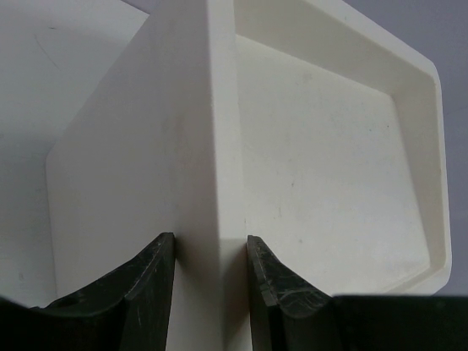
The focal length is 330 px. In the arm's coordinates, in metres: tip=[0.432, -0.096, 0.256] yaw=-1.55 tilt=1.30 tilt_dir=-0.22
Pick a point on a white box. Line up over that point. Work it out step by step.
White box: at (279, 121)
Going straight down, the gripper lands at: (211, 242)
Offset right in the image ≈ 0.054 m
Offset up in the image ≈ 0.087 m
Image right, in the arm's axes = (cos(yaw), sin(yaw)) = (cos(-1.55), sin(-1.55)) = (0.021, -1.000)
Image up, in the arm's axes = (-sin(yaw), cos(yaw)) = (1.000, 0.021)
Move = offset right * image right + offset up * image up = 0.054 * (0.021, -1.000) + 0.087 * (1.000, 0.021) = (0.088, -0.052) m
Goal = tip + move = (0.432, -0.096) + (0.088, -0.052) = (0.520, -0.148) m
Length of the move = sqrt(0.088^2 + (-0.052)^2) = 0.102 m
Lined up before moving (within 0.02 m)? 0.102 >= 0.02, so no
